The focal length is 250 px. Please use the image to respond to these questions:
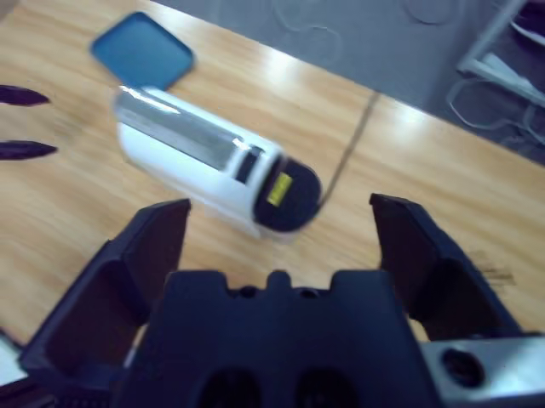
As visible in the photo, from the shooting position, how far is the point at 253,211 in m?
0.328

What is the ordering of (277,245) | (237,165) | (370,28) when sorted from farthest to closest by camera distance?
(370,28) → (277,245) → (237,165)

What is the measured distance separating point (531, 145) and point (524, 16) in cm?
82.5

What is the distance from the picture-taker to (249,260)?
1.575 ft

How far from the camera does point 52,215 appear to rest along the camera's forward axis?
0.498 m

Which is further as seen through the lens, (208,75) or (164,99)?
(208,75)

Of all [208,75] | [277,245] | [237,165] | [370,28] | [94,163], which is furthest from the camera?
[370,28]

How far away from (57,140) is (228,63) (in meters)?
0.413

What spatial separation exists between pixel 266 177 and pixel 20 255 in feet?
1.727

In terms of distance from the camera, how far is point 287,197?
13.16 inches

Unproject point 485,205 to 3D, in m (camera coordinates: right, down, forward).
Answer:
(0.417, -0.020, 0.506)

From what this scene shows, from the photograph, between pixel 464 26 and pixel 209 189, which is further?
pixel 464 26

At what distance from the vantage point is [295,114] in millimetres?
555

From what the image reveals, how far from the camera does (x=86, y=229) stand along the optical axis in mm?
493

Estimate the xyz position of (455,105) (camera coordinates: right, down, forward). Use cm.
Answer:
(101.5, -63.1, 144.6)

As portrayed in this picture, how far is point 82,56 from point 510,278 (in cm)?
104.8

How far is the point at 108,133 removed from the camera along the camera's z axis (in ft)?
1.779

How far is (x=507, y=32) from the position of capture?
5.165ft

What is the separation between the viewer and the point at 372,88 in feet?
4.831

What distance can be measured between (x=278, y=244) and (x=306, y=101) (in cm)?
32.5

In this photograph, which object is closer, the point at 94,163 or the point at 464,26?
the point at 94,163

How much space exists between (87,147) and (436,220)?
73.6 centimetres

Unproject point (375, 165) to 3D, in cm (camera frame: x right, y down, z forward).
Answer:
(20.2, -10.4, 52.7)
